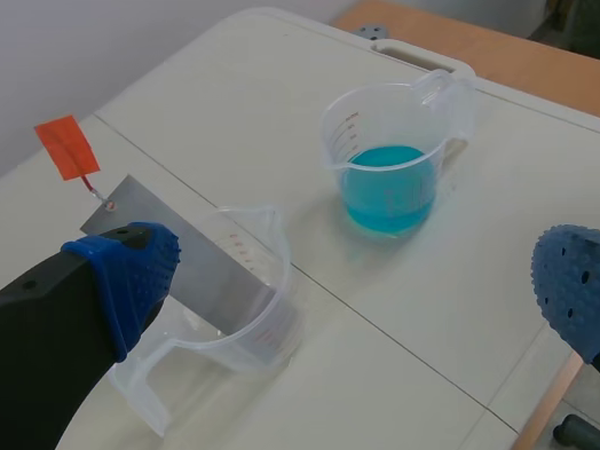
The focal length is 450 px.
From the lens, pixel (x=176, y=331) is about 288 mm away.
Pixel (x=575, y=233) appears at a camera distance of 90 mm.
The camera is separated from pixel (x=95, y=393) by 333 mm.
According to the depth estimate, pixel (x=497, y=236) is 336 mm from the camera.
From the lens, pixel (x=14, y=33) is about 579 mm away.
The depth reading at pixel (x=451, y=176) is 379 mm.
